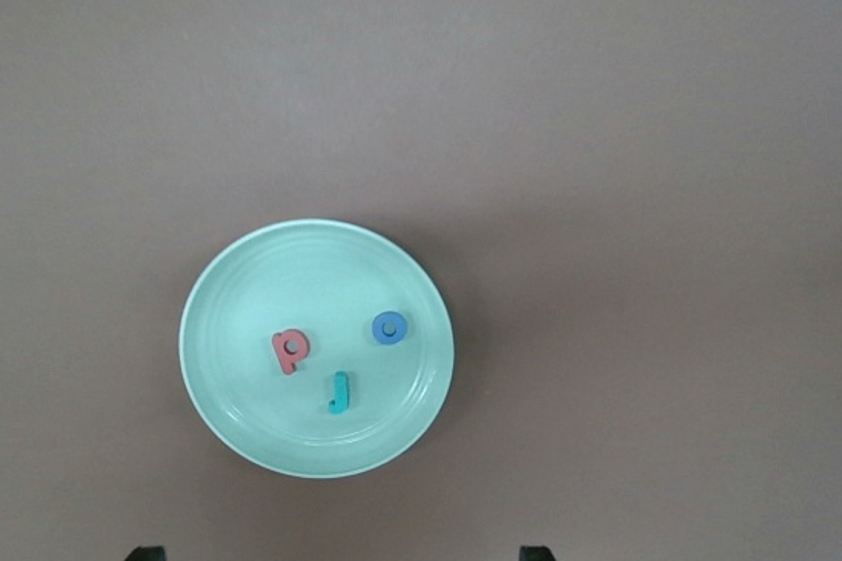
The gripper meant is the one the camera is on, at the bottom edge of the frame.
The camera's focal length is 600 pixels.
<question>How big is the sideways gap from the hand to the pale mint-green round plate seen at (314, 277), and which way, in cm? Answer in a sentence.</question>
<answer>With respect to the gripper tips, the lateral displacement of the pale mint-green round plate seen at (314, 277) is 4.0 cm to the left.</answer>
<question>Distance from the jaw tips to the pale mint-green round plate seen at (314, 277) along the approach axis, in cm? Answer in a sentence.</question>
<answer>The fingertips would draw level with the pale mint-green round plate seen at (314, 277) after a forward move of 27.4 cm.</answer>
